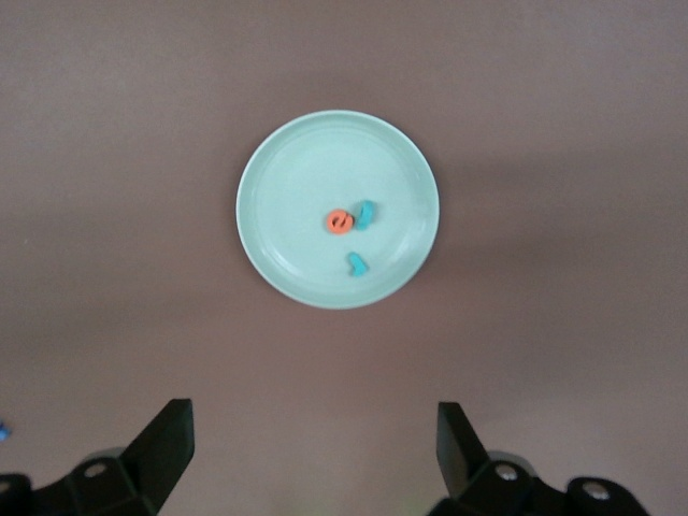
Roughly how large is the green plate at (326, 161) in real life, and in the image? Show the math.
Real size ~ 19.6 cm
Edges: (237, 209), (438, 209)
Size in the image = 438 - 237 = 201 px
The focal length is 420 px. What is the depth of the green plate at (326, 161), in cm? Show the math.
Depth = focal length * real size / size in the image = 420 * 19.6 / 201 = 41.0 cm
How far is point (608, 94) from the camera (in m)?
0.41
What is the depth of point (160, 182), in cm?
41.2
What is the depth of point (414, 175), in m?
0.41
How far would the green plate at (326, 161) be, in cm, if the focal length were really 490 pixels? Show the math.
Depth = focal length * real size / size in the image = 490 * 19.6 / 201 = 47.8 cm
